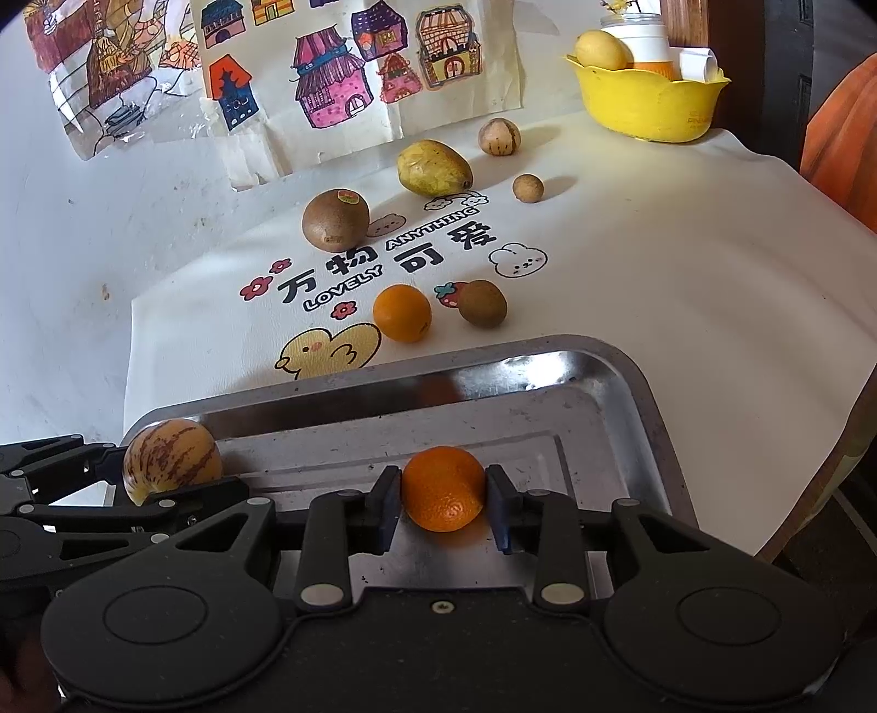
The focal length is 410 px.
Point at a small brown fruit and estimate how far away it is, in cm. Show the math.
Position in the image: (482, 303)
Endpoints: (457, 304), (507, 304)
Span in the image = 507 − 457 = 50 px
Actual span ≈ 2.9 cm
Distance from the camera = focal length × actual span / span in the image = 410 × 2.9 / 50 = 23.8 cm
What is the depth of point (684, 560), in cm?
6.0
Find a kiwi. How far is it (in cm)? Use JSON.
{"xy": [335, 219], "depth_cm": 29.7}
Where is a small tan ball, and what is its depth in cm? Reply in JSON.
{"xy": [528, 187], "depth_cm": 31.7}
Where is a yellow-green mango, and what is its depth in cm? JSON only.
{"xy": [434, 167], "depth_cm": 32.8}
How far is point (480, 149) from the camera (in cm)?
42.6
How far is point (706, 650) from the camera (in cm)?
3.8
